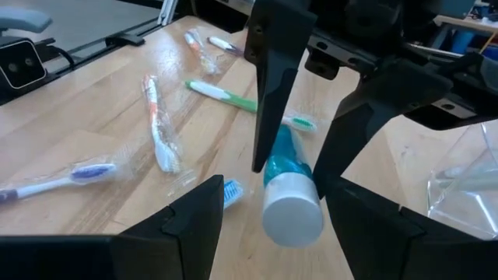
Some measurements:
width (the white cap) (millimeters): 21
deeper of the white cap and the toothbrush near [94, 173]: toothbrush
